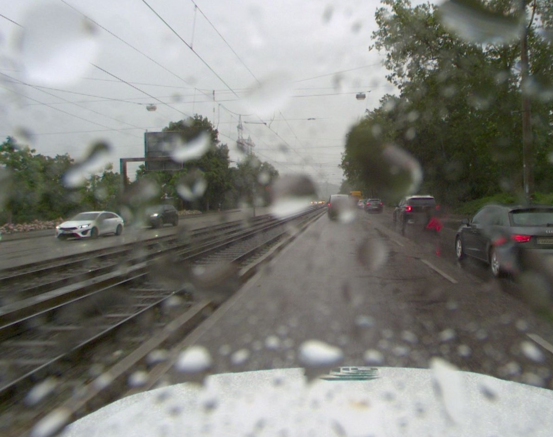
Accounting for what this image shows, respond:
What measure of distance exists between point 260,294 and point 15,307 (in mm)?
3713

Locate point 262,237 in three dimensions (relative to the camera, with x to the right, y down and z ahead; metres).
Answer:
(-0.48, 0.82, 20.85)

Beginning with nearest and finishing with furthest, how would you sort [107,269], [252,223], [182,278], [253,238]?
[182,278] < [107,269] < [253,238] < [252,223]

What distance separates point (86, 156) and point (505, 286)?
145 feet

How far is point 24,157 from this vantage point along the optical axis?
112 feet

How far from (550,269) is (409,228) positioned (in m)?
12.7

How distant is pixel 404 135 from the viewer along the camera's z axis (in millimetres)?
36937

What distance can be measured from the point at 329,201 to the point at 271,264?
69.5ft

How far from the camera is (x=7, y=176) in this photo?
1335 inches

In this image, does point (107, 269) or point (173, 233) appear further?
point (173, 233)

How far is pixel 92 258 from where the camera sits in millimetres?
14265

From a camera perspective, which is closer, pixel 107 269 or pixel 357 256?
pixel 357 256

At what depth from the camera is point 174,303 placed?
758 centimetres

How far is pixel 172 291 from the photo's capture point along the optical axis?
9046mm

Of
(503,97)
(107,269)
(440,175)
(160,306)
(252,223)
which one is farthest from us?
(440,175)

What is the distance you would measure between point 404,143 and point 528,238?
33.1 m

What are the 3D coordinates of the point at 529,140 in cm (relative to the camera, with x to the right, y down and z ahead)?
(1285, -389, 2110)

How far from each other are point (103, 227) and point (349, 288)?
69.6ft

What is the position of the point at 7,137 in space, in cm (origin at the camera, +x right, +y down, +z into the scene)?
(-1878, -576, 3469)

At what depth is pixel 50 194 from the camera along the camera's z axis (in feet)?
204

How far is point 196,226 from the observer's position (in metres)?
31.2

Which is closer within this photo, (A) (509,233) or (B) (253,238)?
(A) (509,233)

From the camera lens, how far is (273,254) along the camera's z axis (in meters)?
12.0
